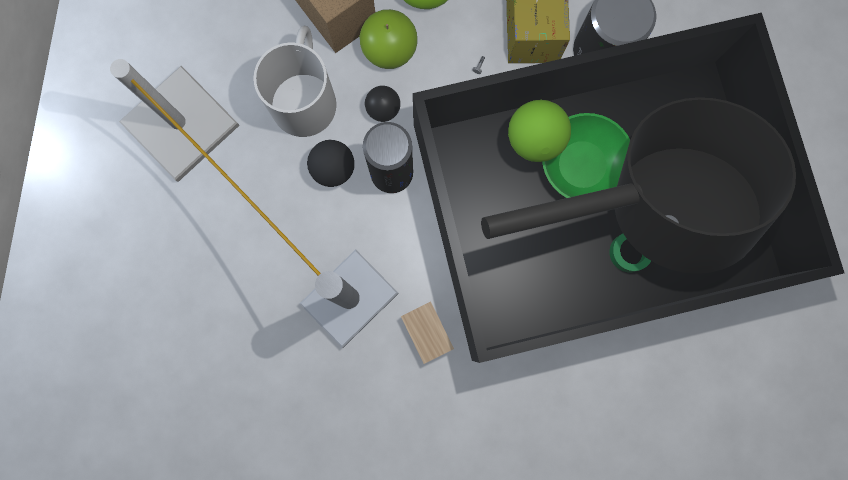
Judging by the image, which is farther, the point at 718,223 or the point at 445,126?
the point at 445,126

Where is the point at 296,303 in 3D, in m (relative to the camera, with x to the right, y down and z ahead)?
(-0.154, 0.077, 0.921)

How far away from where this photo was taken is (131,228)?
0.933 metres

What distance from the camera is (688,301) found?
80.3cm

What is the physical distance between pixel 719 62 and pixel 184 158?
673mm

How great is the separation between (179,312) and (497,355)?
1.290ft

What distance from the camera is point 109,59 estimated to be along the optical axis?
962mm

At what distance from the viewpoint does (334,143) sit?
0.899m

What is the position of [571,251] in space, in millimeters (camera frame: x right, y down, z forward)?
(180, 14, 928)

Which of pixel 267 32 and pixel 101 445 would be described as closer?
pixel 101 445

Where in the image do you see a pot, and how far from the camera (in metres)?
(688,182), 0.886 metres

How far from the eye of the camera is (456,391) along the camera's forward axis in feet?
2.977

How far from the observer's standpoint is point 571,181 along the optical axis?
0.936m

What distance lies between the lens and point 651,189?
88.4 cm

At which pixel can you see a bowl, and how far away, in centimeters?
(589, 156), 94.0 centimeters

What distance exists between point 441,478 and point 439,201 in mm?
330

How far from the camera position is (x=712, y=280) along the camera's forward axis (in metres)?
0.924

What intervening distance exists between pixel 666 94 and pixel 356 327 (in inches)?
18.99
